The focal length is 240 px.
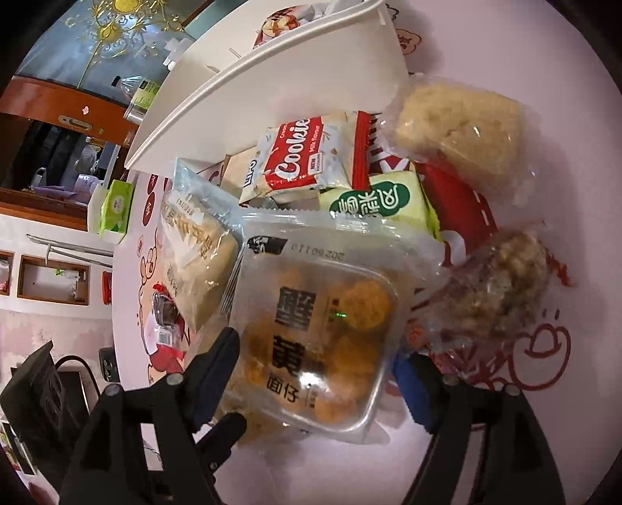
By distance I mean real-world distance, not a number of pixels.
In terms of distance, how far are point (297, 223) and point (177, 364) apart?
0.238m

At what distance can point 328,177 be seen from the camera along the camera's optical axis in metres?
0.115

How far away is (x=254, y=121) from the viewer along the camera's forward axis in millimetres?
149

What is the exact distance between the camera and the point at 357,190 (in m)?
0.118

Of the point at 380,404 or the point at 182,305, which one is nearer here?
the point at 380,404

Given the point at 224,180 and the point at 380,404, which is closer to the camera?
the point at 380,404

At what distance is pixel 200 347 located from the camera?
0.150m

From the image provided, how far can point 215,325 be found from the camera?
15.2 cm

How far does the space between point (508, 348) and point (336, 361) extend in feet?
0.295

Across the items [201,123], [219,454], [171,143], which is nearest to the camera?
[219,454]

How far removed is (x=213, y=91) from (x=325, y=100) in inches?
2.82

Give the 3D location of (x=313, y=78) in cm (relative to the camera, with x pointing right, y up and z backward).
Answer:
(0.1, 10.7, -10.4)

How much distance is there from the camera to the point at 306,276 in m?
0.092

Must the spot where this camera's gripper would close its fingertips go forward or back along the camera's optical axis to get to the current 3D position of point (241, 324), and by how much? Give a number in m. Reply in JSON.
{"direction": "back", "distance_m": 0.021}

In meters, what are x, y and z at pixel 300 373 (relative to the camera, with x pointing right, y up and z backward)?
(-0.005, -0.043, -0.090)

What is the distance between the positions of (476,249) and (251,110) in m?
0.164

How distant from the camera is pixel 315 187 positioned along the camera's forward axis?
0.120m

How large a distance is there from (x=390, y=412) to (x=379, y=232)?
10.0cm

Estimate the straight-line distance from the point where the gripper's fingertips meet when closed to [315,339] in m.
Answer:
0.042

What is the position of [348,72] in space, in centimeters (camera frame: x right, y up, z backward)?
(2.0, 10.6, -9.6)

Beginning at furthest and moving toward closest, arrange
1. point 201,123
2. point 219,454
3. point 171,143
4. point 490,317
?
point 171,143 > point 201,123 > point 219,454 > point 490,317

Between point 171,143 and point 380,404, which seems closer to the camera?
point 380,404

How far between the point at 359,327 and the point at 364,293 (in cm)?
1.3

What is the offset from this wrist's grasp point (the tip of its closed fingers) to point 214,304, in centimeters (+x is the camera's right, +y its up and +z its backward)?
(-7.5, 0.8, -4.0)

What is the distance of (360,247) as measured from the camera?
0.305 feet

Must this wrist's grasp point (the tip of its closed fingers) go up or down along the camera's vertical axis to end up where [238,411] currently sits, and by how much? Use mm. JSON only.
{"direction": "down", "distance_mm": 59}

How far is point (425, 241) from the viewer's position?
0.302 ft
